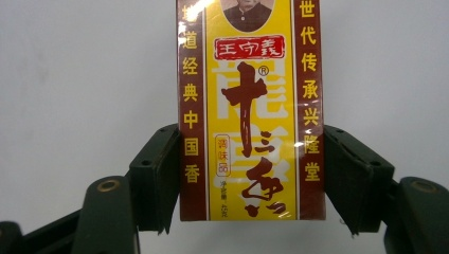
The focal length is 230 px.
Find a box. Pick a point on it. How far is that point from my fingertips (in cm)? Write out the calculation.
Where the fingertips would meet: pixel (245, 140), depth ≈ 11.2 cm
Box: pixel (250, 85), depth ≈ 8.2 cm
Ahead = object depth - fingertip depth = 8.2 - 11.2 = -3.0 cm
Right of the fingertips ≈ -0.1 cm
Down from the fingertips ≈ -2.1 cm
Distance = √(ahead² + right² + down²) = √((-3.0)² + (-0.1)² + (-2.1)²) = 3.7 cm
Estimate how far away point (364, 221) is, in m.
0.065
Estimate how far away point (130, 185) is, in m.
0.063
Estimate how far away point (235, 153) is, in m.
0.082
